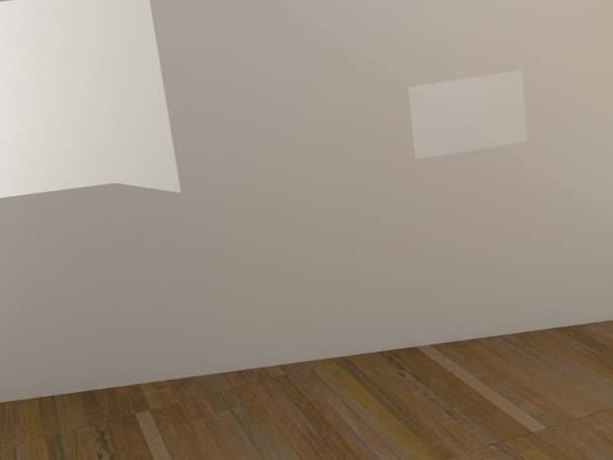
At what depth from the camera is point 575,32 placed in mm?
3433

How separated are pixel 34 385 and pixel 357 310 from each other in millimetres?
1408

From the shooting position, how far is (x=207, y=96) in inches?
131

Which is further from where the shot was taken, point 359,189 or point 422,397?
point 359,189

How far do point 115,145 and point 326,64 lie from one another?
90 centimetres

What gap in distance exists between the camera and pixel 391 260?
3.61 metres

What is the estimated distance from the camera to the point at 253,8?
326 cm

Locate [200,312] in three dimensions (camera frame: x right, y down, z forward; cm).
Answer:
(-45, 35, 357)

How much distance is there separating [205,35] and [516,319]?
5.88 feet

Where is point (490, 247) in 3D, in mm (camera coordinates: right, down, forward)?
(770, 70, 3640)

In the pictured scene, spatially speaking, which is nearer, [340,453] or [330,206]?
[340,453]

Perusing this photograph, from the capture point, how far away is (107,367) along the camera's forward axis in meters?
3.59

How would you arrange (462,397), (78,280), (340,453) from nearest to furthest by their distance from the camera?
1. (340,453)
2. (462,397)
3. (78,280)

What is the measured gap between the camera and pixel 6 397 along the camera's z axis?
11.7ft

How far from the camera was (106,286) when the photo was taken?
3497 mm

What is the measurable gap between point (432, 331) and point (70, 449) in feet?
5.16

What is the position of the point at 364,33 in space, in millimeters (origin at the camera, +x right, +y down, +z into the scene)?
(230, -775, 3338)

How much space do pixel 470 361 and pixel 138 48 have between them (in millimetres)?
1839

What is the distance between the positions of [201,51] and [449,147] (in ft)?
3.56

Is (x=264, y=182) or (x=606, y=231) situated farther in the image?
(x=606, y=231)

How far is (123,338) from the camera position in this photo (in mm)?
3565

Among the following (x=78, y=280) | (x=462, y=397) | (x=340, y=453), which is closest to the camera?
(x=340, y=453)

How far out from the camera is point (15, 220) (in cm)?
338
